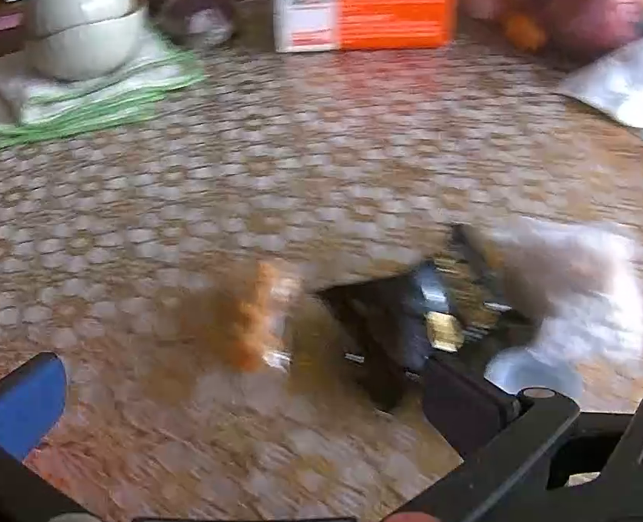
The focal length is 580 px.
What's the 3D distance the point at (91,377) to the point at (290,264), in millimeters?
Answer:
Around 104 millimeters.
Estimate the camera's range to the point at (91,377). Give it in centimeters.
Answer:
The depth is 22.4 centimeters.
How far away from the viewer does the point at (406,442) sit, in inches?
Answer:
Estimated at 8.2 inches.
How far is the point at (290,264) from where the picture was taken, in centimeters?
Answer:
It's roughly 27.0 centimeters from the lens.
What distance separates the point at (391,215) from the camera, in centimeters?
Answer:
That's 29.5 centimeters.
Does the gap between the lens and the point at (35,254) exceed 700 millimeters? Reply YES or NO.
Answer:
NO
